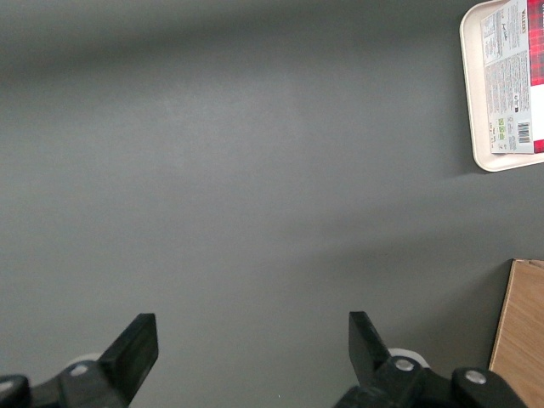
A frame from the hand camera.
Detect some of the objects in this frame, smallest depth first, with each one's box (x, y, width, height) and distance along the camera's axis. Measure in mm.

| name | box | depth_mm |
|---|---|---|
| red and white box | [481, 0, 63, 154] | 432 |
| white plastic tray | [460, 0, 84, 172] | 498 |

